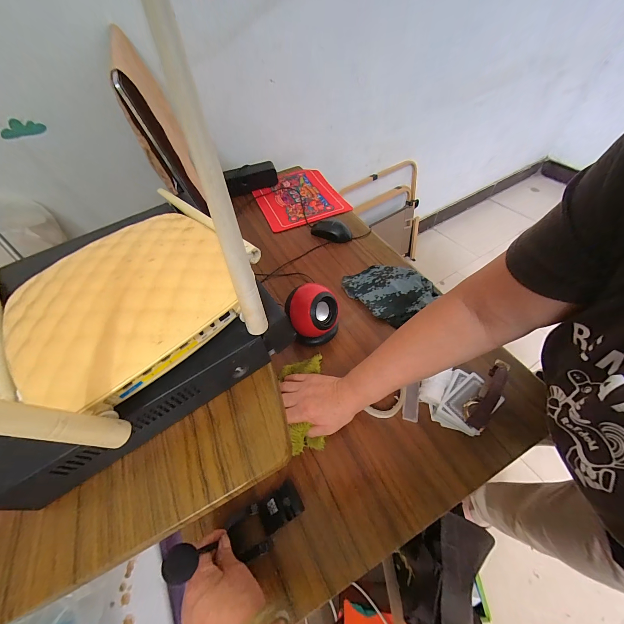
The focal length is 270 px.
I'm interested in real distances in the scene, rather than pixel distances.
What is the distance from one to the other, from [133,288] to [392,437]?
1.296 feet

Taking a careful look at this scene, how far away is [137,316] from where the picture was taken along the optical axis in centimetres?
18.5

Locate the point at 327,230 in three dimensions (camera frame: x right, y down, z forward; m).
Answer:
(0.041, -0.215, 0.697)

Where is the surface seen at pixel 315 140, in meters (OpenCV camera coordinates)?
(0.012, -0.668, 1.035)

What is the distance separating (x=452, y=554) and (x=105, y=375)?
607mm

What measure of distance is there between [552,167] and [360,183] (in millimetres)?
1724

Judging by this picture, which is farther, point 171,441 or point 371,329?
point 371,329

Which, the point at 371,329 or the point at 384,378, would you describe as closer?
the point at 384,378

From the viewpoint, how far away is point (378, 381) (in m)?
0.375

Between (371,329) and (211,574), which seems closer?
(211,574)

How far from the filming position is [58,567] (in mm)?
168

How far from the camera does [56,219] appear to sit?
72.5cm

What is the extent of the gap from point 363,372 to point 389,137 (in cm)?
110.8

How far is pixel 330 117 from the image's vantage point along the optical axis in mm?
922

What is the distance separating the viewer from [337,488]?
376 mm

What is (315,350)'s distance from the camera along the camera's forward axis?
511mm

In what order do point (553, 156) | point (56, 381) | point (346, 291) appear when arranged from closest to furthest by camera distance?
point (56, 381), point (346, 291), point (553, 156)

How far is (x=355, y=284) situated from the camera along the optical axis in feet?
1.934

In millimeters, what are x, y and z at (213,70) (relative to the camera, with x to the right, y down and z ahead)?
(-308, -755, 831)

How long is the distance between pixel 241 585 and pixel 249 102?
3.890 feet

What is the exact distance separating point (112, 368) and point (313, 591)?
354 mm

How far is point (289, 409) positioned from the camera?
16.06 inches

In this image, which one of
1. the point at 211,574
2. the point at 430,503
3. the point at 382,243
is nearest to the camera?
the point at 211,574
